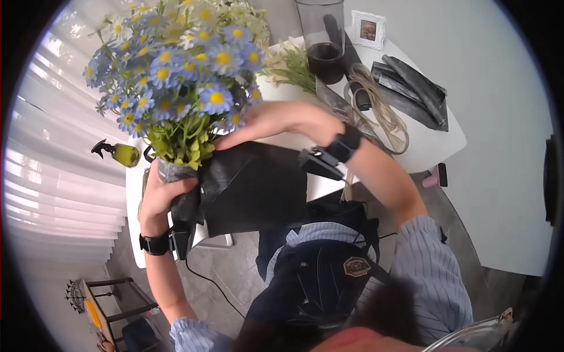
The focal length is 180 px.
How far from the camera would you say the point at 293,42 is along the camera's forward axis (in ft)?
1.430

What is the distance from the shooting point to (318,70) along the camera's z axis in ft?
1.495

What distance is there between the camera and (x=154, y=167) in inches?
8.41

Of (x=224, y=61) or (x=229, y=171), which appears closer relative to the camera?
(x=224, y=61)

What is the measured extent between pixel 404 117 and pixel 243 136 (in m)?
0.408

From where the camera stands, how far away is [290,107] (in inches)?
7.97

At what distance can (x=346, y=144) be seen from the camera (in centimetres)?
20.7

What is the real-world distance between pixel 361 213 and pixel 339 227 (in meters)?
0.136

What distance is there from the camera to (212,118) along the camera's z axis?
0.169m

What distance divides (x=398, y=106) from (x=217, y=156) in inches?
17.53

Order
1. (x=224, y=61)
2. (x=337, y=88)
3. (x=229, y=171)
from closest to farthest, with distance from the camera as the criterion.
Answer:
(x=224, y=61)
(x=229, y=171)
(x=337, y=88)

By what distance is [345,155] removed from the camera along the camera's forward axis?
0.723 ft

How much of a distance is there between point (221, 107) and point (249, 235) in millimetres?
1155

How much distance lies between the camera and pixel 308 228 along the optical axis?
47.7 centimetres

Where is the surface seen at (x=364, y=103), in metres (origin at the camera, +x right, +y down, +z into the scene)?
(0.201, -0.188, 0.381)

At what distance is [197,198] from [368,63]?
0.565m

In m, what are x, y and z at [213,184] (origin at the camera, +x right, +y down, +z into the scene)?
(-0.102, 0.007, 0.255)

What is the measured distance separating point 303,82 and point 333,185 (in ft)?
0.881

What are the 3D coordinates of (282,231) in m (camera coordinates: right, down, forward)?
(0.000, 0.150, 0.508)

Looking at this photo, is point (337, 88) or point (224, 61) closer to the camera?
point (224, 61)

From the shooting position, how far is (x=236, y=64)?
8.7cm

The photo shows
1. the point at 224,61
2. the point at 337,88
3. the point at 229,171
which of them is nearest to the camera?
the point at 224,61
